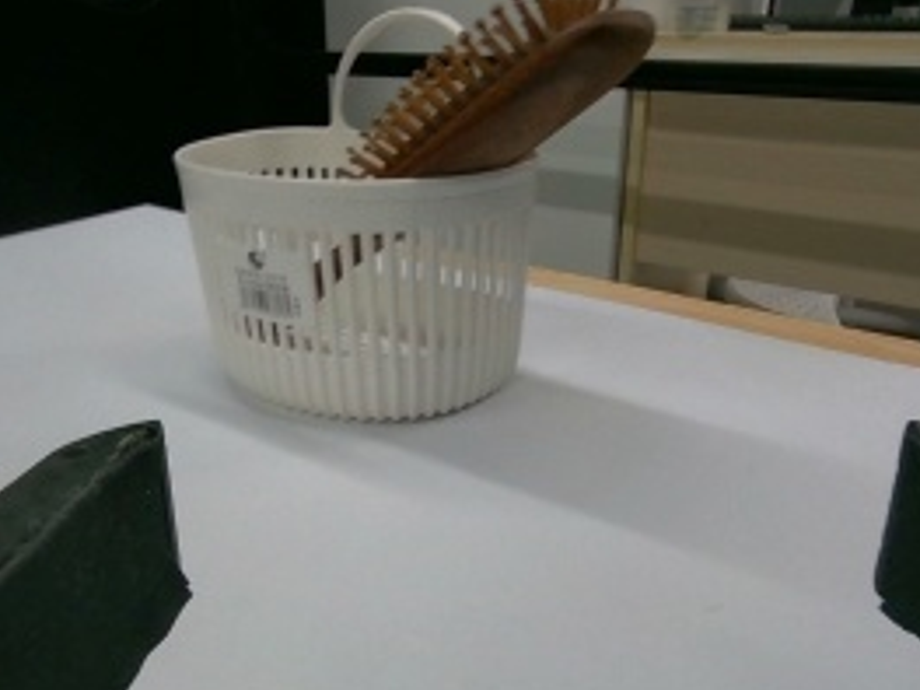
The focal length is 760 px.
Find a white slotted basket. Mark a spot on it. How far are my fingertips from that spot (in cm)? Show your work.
Where the fingertips would meet: pixel (516, 447), depth: about 11.2 cm
White slotted basket: pixel (362, 271), depth: about 28.6 cm
Forward = object depth - fingertip depth = 28.6 - 11.2 = 17.4 cm
Right of the fingertips: about -4.4 cm
Down from the fingertips: about -5.6 cm
Total distance = sqrt(forward^2 + right^2 + down^2) = sqrt(17.4^2 + (-4.4)^2 + (-5.6)^2) = 18.8 cm
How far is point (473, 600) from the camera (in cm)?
22.1
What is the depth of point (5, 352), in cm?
39.3
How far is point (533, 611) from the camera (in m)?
0.22
